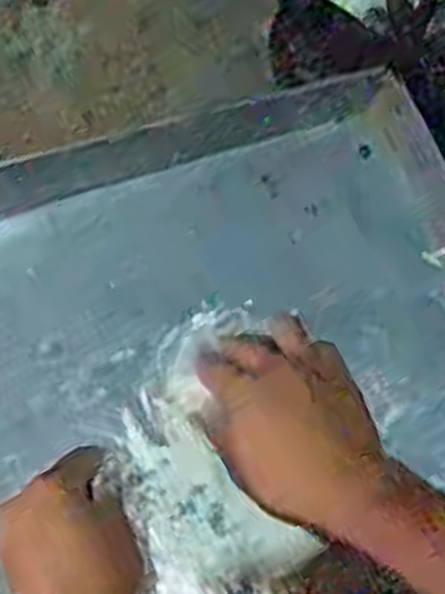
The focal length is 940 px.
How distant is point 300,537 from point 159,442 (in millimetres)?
113

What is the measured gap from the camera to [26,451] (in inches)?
24.60

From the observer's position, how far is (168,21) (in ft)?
2.642

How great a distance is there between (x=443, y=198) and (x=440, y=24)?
0.437 feet

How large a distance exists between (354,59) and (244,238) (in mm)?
168

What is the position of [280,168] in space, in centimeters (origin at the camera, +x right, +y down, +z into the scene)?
(4.3, -9.3, 72.8)

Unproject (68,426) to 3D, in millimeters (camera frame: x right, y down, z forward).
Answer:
(-104, 87, 631)

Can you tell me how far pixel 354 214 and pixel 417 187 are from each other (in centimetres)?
4.7

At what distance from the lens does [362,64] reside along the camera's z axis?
760mm

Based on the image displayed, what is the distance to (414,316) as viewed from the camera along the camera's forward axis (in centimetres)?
67.5

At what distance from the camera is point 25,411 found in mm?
638

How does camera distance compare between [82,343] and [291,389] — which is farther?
[82,343]

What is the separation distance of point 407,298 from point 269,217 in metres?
0.119

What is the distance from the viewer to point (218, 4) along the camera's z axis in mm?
797

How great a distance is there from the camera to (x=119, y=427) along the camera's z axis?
628mm

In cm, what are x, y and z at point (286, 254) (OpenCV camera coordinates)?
(4.7, -2.9, 70.8)

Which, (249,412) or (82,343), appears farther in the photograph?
(82,343)

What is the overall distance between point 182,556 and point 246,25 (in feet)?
1.416

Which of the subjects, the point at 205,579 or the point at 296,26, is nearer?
the point at 205,579

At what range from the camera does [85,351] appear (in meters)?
0.658

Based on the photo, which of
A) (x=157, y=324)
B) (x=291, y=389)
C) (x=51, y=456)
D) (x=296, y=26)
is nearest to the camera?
(x=291, y=389)

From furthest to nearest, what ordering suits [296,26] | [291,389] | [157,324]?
[296,26] > [157,324] > [291,389]

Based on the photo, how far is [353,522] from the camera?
50.3cm
